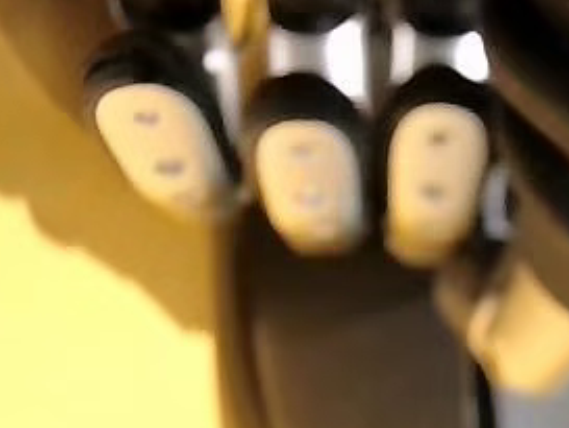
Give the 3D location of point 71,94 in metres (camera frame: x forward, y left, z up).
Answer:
(0.126, 0.039, 0.021)

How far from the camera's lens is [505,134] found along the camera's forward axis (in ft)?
0.234

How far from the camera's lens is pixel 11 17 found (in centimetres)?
12.0

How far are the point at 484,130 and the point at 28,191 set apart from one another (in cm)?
8.6

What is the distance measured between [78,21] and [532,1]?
0.075m

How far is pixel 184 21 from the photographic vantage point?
9.0cm

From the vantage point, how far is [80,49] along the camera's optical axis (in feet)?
0.367

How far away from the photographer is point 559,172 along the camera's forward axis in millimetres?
63

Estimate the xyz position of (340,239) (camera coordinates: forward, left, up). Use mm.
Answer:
(111, -10, -5)

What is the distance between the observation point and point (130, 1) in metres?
0.088

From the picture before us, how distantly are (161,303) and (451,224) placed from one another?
2.75 inches

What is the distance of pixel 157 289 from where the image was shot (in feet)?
0.461

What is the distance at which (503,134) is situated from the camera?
7.3 cm

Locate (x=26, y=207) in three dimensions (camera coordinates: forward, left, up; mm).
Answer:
(126, 48, 1)

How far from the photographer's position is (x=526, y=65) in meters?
0.061
